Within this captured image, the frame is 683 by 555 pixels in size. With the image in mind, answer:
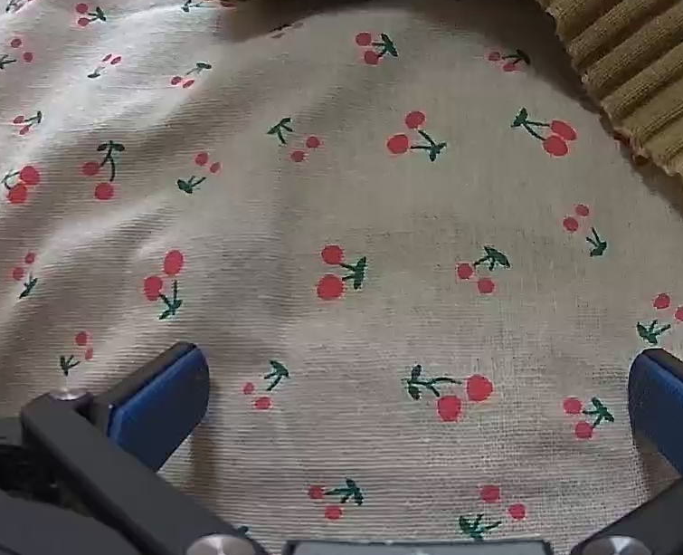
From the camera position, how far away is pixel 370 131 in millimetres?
181

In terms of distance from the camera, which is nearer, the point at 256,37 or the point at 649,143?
the point at 649,143

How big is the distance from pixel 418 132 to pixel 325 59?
0.035 m

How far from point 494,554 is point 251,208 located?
0.415 ft

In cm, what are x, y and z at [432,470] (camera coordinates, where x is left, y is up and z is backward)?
(-1.9, -4.3, -14.5)

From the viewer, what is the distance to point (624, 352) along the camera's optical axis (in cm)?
15.1

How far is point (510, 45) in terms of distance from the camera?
18.8 centimetres

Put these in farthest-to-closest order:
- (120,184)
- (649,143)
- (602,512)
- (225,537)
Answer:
(120,184) > (649,143) > (602,512) > (225,537)

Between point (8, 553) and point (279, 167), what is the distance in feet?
0.435

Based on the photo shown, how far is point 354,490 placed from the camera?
0.147 m

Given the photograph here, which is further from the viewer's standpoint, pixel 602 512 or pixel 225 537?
pixel 602 512

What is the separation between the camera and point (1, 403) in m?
0.178

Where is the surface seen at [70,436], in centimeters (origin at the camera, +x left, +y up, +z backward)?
(3.7, -2.2, -8.6)

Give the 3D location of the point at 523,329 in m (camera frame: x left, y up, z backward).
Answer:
(-0.043, -0.013, -0.155)

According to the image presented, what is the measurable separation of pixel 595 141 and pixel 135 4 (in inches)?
6.60

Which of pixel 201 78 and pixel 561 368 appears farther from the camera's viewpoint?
pixel 201 78

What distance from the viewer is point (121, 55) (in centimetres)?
20.7

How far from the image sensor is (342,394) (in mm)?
155

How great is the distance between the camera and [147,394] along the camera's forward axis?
12.0 cm

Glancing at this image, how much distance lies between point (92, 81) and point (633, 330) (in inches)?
6.98

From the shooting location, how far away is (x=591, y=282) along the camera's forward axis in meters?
0.158

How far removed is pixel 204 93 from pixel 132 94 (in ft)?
0.082

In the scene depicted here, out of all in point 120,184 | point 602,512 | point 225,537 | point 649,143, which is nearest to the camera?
point 225,537
